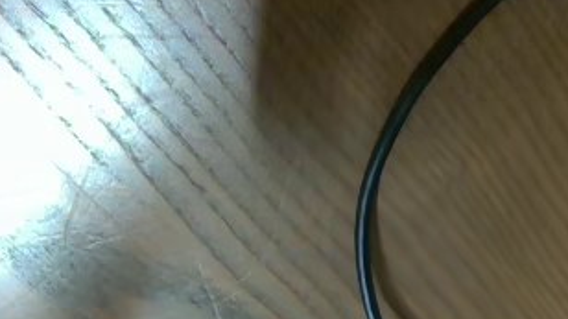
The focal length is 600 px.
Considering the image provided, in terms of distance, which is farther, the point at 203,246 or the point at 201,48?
the point at 203,246

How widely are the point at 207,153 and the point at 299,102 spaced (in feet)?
0.099

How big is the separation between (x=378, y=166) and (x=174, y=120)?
5.9 cm

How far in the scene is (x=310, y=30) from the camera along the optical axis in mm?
159

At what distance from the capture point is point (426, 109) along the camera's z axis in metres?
0.166

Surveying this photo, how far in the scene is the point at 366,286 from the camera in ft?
0.608

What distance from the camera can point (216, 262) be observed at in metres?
0.187

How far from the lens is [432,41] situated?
159 mm

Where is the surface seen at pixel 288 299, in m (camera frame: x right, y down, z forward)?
(0.002, 0.045, 0.192)

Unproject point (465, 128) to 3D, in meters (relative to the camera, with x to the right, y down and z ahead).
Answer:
(0.052, -0.009, 0.168)

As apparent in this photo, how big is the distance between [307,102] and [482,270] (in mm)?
79

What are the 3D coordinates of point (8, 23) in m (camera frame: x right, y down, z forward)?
(-0.069, -0.034, 0.161)

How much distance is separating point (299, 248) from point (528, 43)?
89mm

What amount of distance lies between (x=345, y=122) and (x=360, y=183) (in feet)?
0.064

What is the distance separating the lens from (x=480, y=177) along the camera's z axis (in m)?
0.174

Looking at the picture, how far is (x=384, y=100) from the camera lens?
0.543 ft

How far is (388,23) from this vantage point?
15.8 centimetres

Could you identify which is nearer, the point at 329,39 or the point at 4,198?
the point at 329,39

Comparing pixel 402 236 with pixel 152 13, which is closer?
pixel 152 13

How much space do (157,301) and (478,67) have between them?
0.397 ft

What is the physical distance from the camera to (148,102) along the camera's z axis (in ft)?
0.551
